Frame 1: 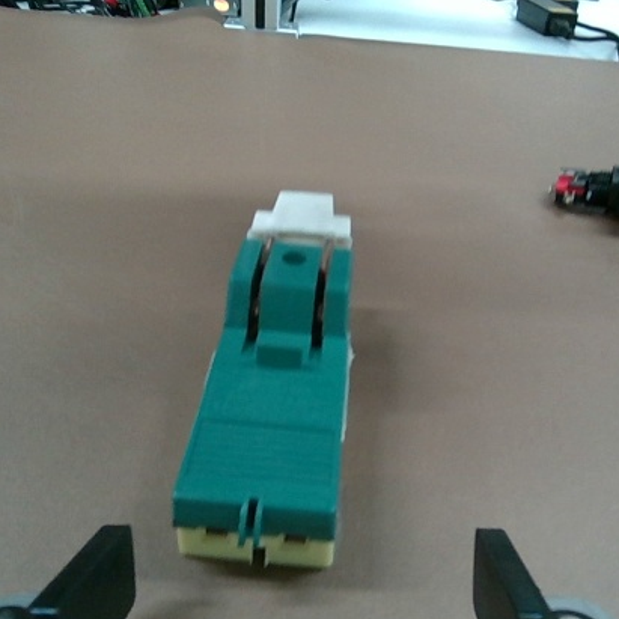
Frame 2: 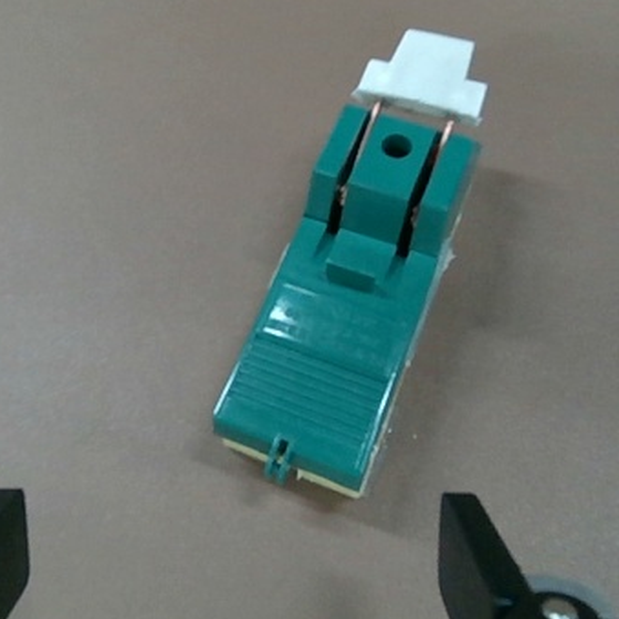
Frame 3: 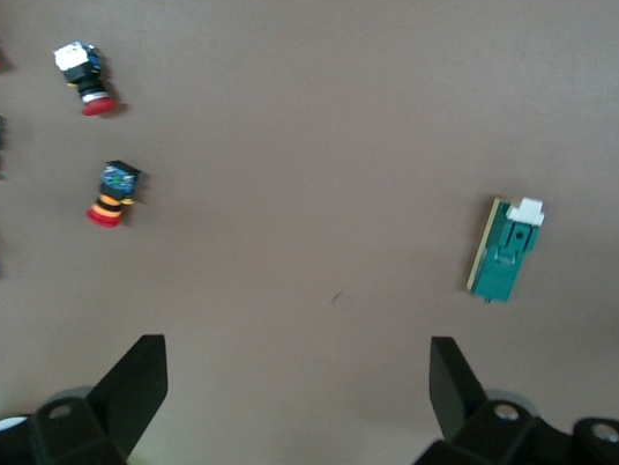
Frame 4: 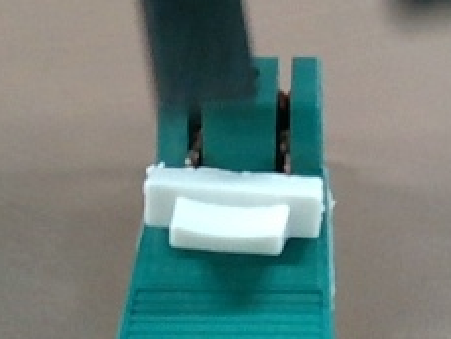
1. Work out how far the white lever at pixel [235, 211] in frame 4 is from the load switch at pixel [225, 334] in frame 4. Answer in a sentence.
From the white lever at pixel [235, 211] in frame 4 to the load switch at pixel [225, 334] in frame 4 it is 2.7 centimeters.
